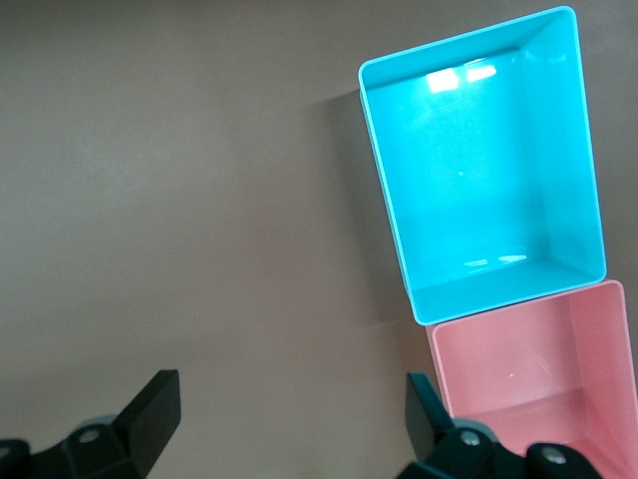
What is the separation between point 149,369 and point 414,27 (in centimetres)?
62.6

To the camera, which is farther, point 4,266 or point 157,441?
point 4,266

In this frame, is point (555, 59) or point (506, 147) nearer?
point (555, 59)

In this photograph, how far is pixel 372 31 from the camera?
508 millimetres

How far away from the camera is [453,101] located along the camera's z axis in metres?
0.523

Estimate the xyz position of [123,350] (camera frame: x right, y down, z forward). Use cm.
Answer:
(-30.5, 16.8, 58.9)

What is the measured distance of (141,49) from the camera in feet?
1.686

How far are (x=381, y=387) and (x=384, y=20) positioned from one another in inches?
20.77

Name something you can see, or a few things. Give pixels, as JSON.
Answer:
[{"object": "blue bin", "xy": [388, 189]}, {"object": "pink bin", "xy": [447, 363]}]

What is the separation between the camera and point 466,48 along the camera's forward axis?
1.504ft

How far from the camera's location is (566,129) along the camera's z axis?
0.464m

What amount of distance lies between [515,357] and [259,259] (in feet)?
1.370

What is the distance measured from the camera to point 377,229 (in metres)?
0.556

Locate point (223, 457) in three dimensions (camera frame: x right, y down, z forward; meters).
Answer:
(-0.158, 0.351, 0.621)

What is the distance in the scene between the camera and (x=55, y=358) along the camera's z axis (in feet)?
1.940

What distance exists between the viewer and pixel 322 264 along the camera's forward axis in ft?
1.855

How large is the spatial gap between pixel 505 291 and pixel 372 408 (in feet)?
0.906
